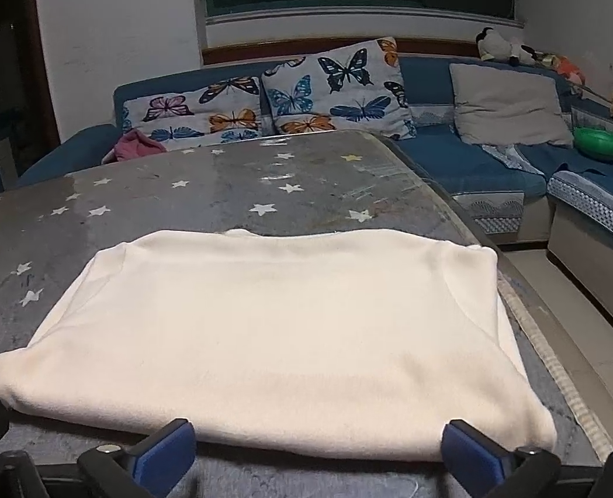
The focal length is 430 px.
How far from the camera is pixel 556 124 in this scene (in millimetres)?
1841

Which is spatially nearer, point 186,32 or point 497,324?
point 497,324

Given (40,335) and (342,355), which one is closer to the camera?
(342,355)

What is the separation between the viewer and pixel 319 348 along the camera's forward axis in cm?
19.7

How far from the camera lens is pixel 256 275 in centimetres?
25.5

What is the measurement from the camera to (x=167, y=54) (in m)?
1.91

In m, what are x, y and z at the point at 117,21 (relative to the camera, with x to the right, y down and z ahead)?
(-0.918, -1.154, 1.779)

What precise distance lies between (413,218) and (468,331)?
180mm

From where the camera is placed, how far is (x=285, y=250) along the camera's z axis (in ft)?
0.91

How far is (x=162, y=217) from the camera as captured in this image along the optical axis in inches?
16.04

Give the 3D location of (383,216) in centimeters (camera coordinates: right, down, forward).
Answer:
(6.6, -2.9, 37.0)

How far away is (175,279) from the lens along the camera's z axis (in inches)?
10.11

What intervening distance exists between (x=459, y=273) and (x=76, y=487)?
0.22 m

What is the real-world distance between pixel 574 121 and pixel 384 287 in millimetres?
2287

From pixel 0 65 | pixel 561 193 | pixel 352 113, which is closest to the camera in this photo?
pixel 561 193

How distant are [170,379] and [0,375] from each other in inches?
4.08

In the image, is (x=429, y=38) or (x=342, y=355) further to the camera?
(x=429, y=38)

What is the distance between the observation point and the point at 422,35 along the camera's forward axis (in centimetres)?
242.2

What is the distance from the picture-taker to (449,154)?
1681 mm

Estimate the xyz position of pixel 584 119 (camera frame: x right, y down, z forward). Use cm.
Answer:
(141.7, -73.6, 185.1)

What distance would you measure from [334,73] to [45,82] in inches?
57.27

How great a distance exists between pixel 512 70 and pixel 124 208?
6.943ft

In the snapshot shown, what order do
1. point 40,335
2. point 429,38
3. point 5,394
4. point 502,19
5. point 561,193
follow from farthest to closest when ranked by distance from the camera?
point 502,19, point 429,38, point 561,193, point 40,335, point 5,394
